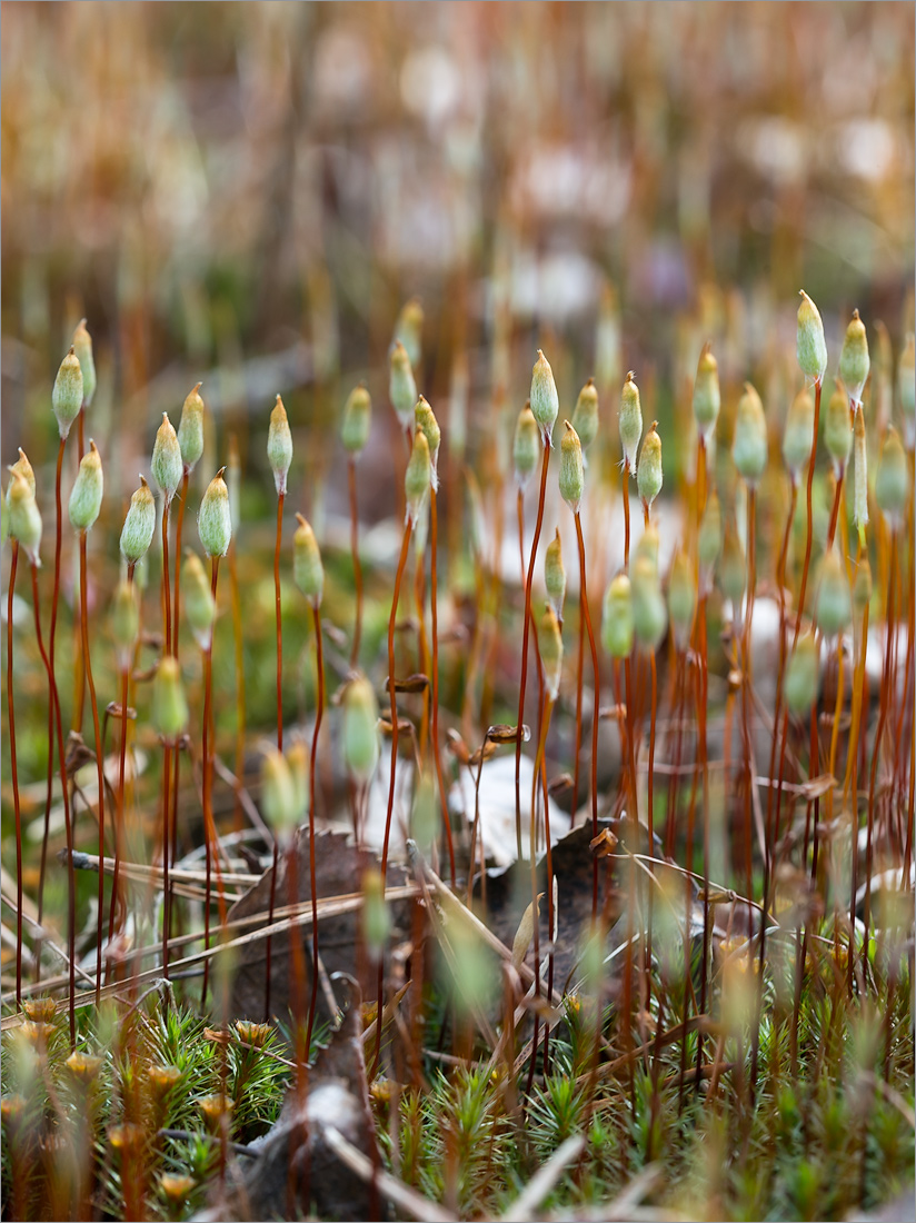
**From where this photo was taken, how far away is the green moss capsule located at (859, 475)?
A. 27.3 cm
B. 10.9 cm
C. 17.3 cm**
B

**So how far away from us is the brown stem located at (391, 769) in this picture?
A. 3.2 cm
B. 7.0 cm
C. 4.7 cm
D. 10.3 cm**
D

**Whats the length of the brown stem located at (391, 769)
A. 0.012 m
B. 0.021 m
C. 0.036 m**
C

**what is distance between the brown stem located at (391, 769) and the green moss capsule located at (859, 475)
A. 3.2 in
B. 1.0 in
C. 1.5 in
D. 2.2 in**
C

